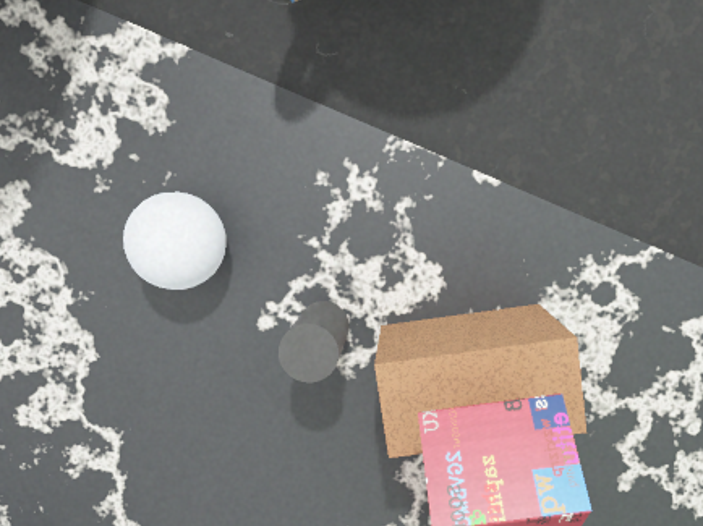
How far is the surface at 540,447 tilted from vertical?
roughly 49°
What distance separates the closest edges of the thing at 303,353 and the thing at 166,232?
roughly 0.039 m
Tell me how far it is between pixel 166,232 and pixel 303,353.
roughly 0.070 m
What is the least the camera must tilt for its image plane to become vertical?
roughly 82°
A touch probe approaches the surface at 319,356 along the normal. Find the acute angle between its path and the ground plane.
roughly 90°
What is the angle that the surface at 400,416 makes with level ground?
roughly 0°
